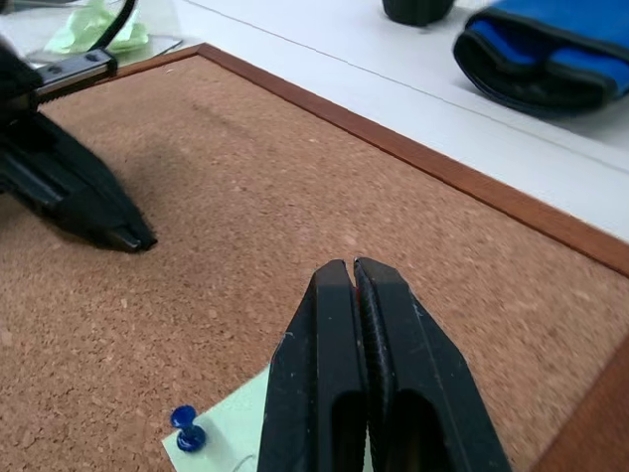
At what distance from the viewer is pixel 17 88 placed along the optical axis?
0.16 metres

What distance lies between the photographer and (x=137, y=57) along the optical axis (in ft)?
1.18

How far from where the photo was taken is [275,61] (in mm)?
357

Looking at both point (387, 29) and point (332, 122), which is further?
point (387, 29)

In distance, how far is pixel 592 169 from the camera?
217 mm

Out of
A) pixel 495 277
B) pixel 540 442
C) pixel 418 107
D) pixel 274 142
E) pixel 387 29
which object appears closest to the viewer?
pixel 540 442

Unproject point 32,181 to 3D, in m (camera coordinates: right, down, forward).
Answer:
(-0.116, -0.022, 0.158)

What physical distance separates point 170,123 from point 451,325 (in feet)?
0.69

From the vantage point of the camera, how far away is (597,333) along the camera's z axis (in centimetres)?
13.0

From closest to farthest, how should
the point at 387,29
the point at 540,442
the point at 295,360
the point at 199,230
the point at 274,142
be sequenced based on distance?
the point at 295,360 < the point at 540,442 < the point at 199,230 < the point at 274,142 < the point at 387,29

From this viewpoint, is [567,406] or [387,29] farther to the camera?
[387,29]

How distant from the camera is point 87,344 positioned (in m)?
0.14

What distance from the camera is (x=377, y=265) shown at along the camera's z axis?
94 mm

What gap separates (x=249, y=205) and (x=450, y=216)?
9.3cm

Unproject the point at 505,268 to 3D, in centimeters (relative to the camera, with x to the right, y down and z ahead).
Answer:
(7.4, 1.3, 15.2)

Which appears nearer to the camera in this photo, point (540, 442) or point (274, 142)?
point (540, 442)

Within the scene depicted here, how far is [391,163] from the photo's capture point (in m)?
0.21

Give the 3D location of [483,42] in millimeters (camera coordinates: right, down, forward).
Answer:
(115, -132, 265)

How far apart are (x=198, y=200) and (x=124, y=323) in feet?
0.23

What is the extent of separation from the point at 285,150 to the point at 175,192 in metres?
0.07

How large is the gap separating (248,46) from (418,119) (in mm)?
215

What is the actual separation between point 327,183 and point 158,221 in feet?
0.27

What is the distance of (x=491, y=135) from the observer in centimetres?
24.8
